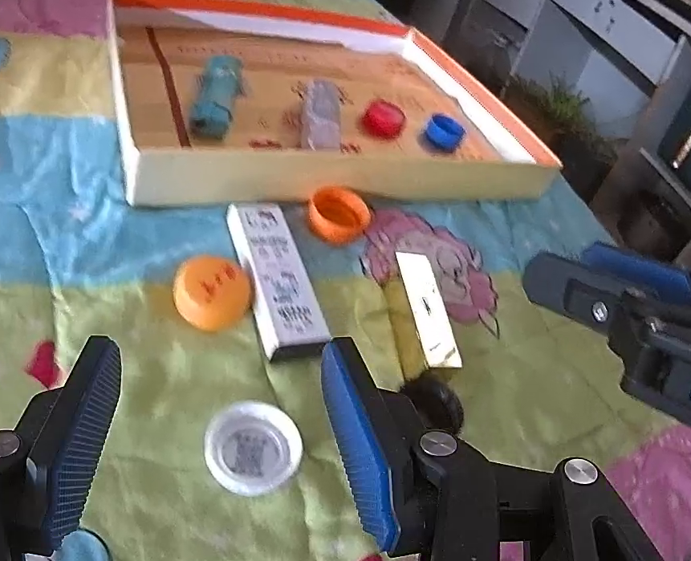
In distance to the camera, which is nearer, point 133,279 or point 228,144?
point 133,279

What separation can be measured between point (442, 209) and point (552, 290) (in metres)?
0.14

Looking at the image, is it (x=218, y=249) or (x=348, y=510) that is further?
(x=218, y=249)

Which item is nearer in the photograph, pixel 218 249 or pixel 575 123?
pixel 218 249

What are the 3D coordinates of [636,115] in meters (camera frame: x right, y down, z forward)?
(0.922, -0.448, 1.271)

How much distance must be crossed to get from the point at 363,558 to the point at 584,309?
0.11 metres

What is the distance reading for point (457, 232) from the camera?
282 millimetres

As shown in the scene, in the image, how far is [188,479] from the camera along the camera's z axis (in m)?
0.14

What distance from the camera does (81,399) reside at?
0.273 ft

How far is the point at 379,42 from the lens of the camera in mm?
448

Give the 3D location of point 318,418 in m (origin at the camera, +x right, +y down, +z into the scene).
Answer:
(-0.008, 0.051, 0.178)

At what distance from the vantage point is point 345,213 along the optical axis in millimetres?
257

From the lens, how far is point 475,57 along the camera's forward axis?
1.70 m

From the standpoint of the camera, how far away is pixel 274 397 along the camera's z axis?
17.8 centimetres

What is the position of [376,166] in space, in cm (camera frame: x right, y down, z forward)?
(1.7, -5.9, 25.4)

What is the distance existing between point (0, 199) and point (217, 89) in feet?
0.48

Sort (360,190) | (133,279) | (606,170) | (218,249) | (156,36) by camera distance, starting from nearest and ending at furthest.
1. (133,279)
2. (218,249)
3. (360,190)
4. (156,36)
5. (606,170)

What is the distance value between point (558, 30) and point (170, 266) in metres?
1.66

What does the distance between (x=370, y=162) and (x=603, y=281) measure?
140mm

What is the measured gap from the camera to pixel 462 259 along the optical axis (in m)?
0.27

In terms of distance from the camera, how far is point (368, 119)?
0.33 m

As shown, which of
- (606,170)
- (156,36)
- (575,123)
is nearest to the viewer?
(156,36)

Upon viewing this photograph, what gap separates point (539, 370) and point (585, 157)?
130.0 centimetres
